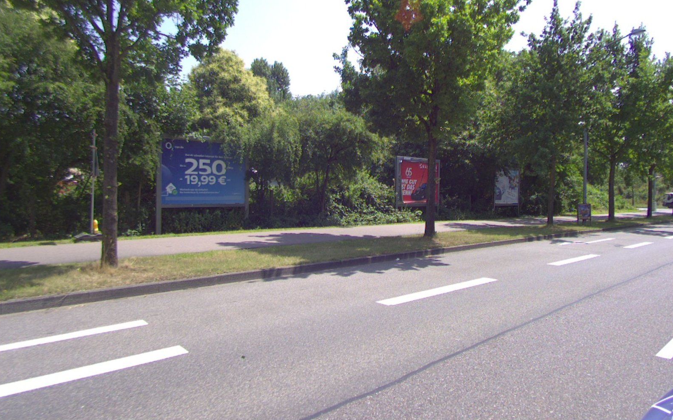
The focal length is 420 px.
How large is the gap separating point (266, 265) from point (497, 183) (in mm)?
25614

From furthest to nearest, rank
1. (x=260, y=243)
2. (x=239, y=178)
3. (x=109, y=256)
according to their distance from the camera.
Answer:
(x=239, y=178) → (x=260, y=243) → (x=109, y=256)

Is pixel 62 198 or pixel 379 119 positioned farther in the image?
pixel 62 198

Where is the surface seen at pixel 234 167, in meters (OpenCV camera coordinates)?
(-4.41, -1.75, 18.06)

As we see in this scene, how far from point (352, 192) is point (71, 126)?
45.5ft

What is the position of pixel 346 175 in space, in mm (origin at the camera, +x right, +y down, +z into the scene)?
(478, -1718, 21446)

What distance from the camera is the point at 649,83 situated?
2393 cm

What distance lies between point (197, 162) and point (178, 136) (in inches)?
49.2

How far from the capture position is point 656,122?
25094 millimetres

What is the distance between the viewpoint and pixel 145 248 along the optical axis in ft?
34.1

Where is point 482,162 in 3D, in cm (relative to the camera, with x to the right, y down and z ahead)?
(1085, -341, 3135)

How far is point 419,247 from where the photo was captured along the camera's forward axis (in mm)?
11625

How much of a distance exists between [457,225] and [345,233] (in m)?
7.09

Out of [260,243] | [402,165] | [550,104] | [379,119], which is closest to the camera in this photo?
[260,243]

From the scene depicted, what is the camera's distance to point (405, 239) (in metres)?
13.5

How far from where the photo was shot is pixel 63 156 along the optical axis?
1273 cm

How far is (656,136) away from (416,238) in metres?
23.8

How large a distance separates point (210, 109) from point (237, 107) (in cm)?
119

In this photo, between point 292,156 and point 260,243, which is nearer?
point 260,243

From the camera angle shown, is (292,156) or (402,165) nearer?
(292,156)

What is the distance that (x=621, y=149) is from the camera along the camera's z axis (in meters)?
27.2

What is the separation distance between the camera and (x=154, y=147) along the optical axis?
49.4ft

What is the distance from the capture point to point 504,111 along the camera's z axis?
877 inches
